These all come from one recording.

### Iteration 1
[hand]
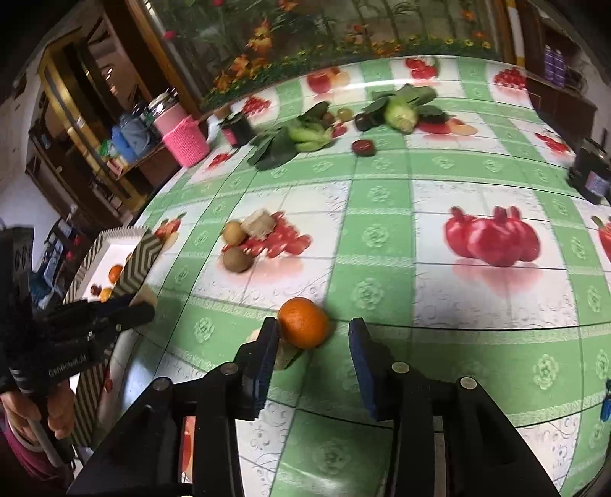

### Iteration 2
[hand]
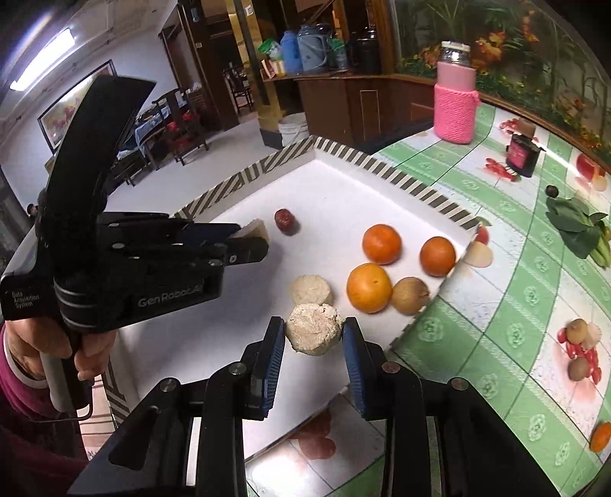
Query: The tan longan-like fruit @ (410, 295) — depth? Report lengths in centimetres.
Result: 14.6
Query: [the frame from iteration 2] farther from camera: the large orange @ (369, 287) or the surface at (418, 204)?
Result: surface at (418, 204)
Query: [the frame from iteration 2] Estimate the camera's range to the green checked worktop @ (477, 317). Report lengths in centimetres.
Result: 14.9
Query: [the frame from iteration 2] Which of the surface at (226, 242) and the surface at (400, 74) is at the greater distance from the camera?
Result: surface at (400, 74)
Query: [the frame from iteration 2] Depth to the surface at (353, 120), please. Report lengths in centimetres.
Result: 122.3
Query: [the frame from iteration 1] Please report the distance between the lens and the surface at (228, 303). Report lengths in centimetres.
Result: 18.3
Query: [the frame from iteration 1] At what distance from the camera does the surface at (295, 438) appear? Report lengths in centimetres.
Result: 10.8
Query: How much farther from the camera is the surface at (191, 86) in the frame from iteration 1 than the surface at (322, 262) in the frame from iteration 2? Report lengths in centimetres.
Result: 78.5
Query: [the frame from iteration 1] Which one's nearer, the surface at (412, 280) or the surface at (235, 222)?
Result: surface at (412, 280)
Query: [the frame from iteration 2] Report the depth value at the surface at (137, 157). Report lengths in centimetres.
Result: 260.4
